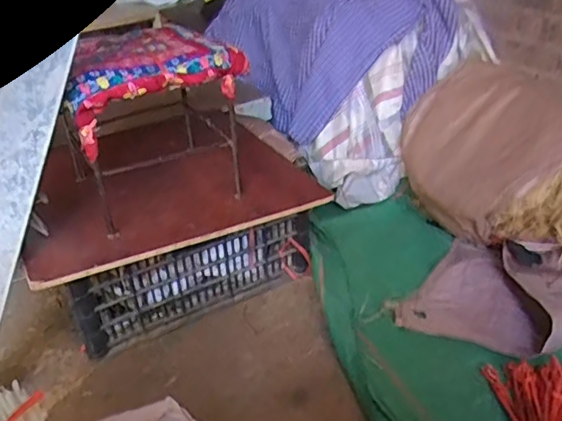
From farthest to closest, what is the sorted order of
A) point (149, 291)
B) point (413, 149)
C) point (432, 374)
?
1. point (413, 149)
2. point (149, 291)
3. point (432, 374)

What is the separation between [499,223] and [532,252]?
0.314 feet

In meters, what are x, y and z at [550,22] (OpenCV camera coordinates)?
(0.621, -0.433, 1.274)

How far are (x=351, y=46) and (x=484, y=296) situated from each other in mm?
653

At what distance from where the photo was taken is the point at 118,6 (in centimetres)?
263.3

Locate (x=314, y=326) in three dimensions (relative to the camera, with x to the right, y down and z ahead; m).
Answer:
(0.065, 0.225, 1.076)

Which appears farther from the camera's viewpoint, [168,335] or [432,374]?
[168,335]

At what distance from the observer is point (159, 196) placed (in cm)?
105.1

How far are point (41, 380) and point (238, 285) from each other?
41.2cm

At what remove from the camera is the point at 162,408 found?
52.6 centimetres

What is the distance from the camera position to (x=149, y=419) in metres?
0.50

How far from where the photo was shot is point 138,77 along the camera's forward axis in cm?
77.3

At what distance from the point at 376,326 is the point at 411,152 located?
52.0cm

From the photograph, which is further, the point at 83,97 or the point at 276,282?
the point at 276,282

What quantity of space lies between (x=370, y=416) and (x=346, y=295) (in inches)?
12.41

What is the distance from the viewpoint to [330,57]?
1.34 meters

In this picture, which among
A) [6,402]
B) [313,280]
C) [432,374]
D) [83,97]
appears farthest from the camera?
[313,280]

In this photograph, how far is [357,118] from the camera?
138.1 cm

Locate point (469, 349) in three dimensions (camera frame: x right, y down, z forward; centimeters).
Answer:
(35.3, 26.1, 103.5)

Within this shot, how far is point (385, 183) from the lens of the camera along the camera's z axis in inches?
58.92

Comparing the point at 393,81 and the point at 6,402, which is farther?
the point at 393,81

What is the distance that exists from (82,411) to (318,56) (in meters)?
0.93

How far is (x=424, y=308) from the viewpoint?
3.692 feet
